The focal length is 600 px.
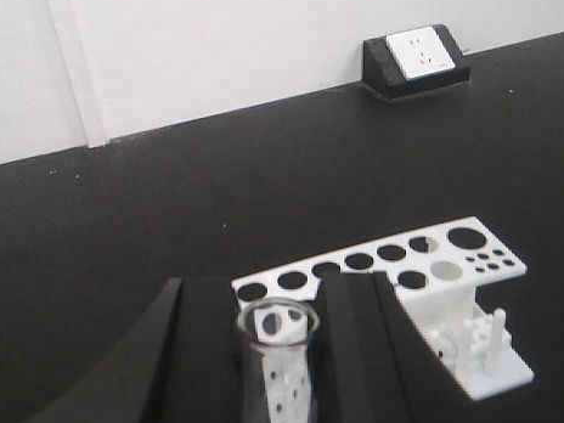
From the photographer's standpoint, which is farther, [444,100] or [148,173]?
[444,100]

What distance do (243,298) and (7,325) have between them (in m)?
0.269

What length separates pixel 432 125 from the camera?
83.9 centimetres

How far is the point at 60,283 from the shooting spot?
0.623 m

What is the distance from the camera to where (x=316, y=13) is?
2.914 feet

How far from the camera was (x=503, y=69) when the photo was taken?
3.189 ft

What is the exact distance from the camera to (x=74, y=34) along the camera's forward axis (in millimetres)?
773

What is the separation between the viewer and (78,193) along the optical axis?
75.9 cm

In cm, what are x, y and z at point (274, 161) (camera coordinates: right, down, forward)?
(-1.0, -6.7, 79.4)

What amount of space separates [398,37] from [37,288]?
645 mm

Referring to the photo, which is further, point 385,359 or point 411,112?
point 411,112

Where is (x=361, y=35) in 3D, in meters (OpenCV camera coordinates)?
(0.127, -0.279, 0.937)

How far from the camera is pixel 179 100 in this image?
2.893 ft

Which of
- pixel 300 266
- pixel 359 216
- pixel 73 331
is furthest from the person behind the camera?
pixel 359 216

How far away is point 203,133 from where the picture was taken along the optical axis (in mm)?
867

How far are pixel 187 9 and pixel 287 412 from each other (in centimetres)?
78.8

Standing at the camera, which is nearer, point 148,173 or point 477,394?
point 477,394

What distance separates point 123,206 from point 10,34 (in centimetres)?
26.6

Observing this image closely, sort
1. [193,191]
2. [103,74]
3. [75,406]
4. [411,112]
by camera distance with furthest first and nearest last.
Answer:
[411,112] > [103,74] > [193,191] > [75,406]

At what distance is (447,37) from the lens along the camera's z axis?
0.951 m

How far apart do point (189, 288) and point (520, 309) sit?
0.495 metres

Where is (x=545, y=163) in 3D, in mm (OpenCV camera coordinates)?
(323, -60, 743)

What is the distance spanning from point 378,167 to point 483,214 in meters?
0.149
